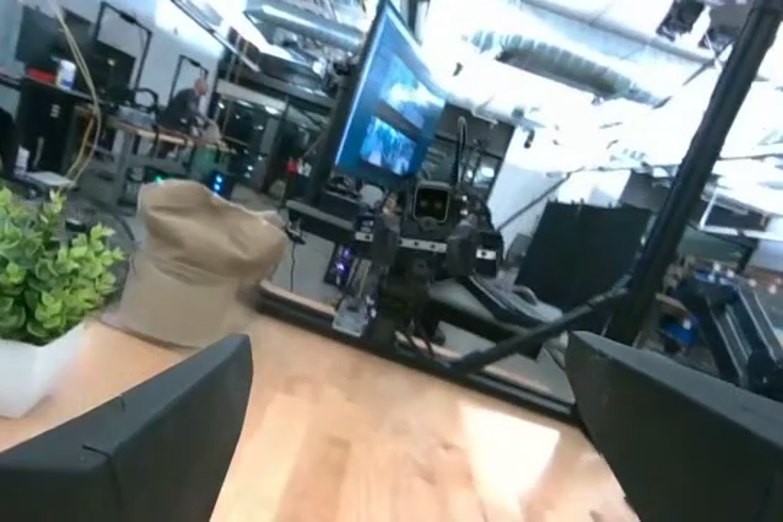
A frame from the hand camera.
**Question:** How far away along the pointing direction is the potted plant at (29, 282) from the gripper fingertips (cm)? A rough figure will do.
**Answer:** 21cm.

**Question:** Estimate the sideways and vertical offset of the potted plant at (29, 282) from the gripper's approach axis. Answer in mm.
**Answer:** Left by 243mm, down by 67mm.

